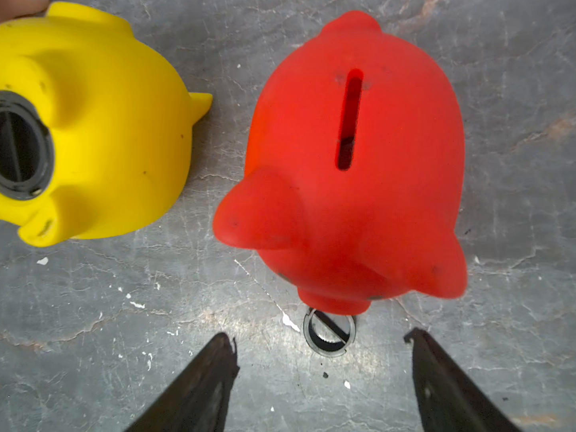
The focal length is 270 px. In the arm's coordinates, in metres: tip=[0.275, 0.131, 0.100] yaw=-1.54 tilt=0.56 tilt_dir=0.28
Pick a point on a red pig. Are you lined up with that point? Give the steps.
Red pig: at (356, 161)
Going straight down, the gripper lands at: (342, 280)
Error right in the image ≈ 0.012 m
Error up in the image ≈ 0.059 m
Image right, in the arm's axes = (cos(yaw), sin(yaw)) = (cos(-1.54), sin(-1.54)) = (0.031, -1.000)
Image up, in the arm's axes = (-sin(yaw), cos(yaw)) = (1.000, 0.031)
Move = error right * image right + error up * image up = 0.012 * (0.031, -1.000) + 0.059 * (1.000, 0.031) = (0.059, -0.010) m
New position = tip + move = (0.275, 0.131) + (0.059, -0.010) = (0.334, 0.121) m
Distance to move = sqrt(0.059^2 + (-0.010)^2) = 0.060 m
Lined up (within 0.02 m)? 0.060 >= 0.02, so no
